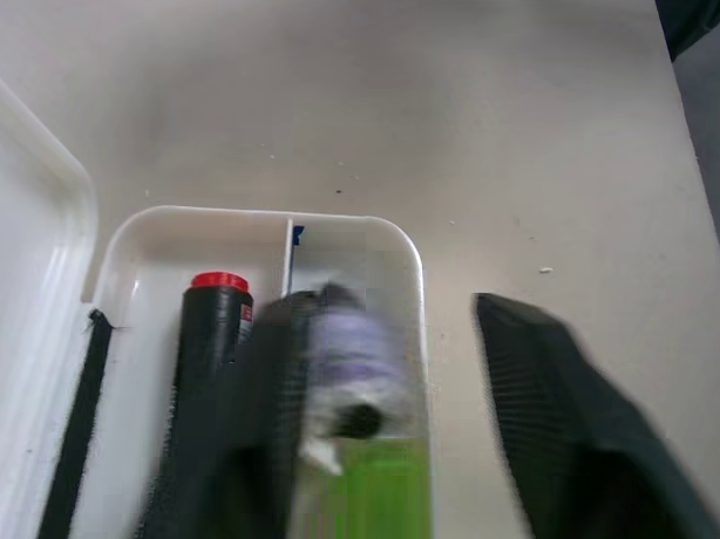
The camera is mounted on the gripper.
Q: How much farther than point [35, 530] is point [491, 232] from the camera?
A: It's 4.6 centimeters deeper.
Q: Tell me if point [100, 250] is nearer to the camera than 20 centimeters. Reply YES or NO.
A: YES
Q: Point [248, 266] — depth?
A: Approximately 14.5 centimeters.
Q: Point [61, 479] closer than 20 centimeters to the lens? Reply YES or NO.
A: YES
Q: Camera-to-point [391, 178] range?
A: The depth is 16.3 centimeters.
